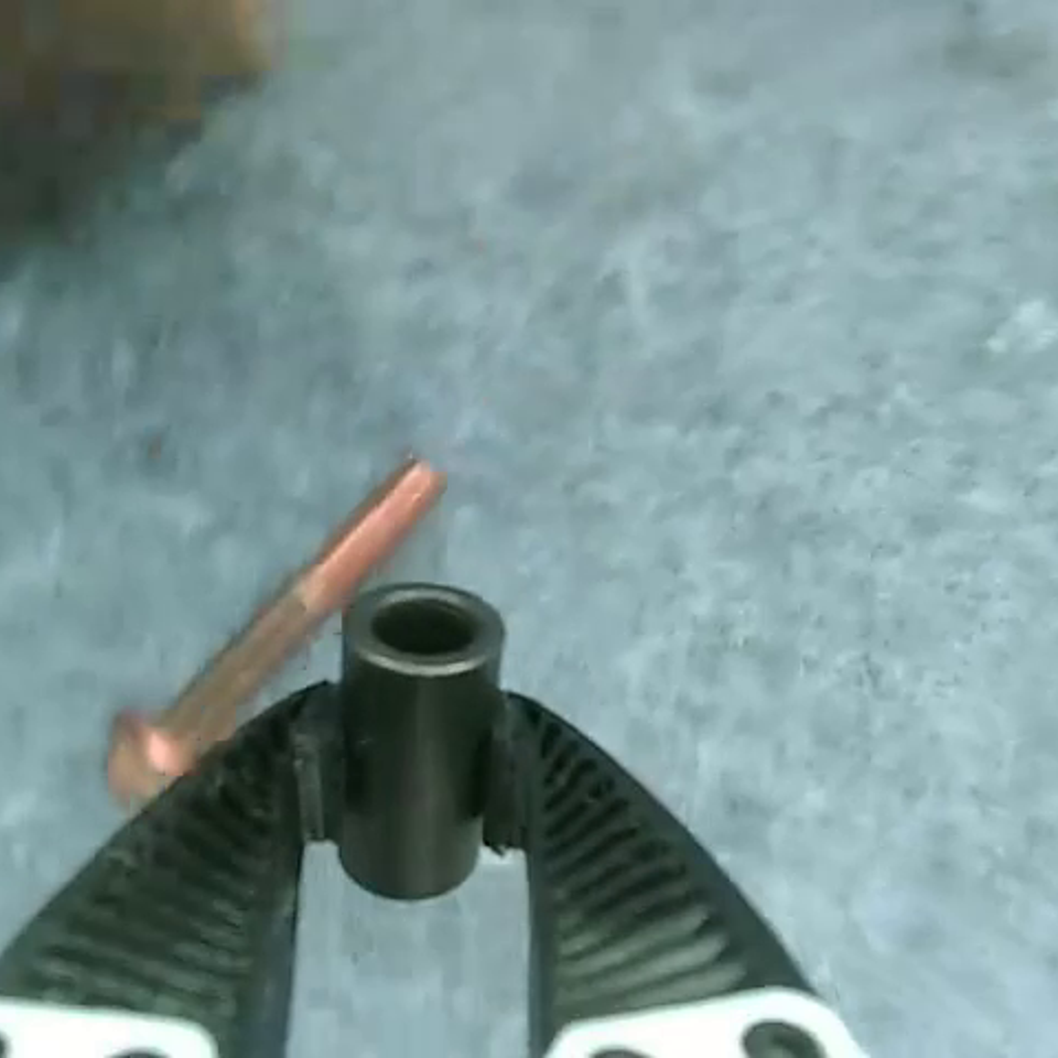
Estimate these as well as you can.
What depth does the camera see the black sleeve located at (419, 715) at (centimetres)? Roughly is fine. Its depth is about 11 centimetres.
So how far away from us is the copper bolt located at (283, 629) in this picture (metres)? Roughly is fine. Estimated at 0.17 metres.
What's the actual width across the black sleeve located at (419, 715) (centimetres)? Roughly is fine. Just about 2 centimetres.
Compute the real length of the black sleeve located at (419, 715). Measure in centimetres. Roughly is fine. Roughly 4 centimetres at its longest.
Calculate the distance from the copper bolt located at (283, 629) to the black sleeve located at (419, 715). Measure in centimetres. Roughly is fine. Around 7 centimetres, point to point.
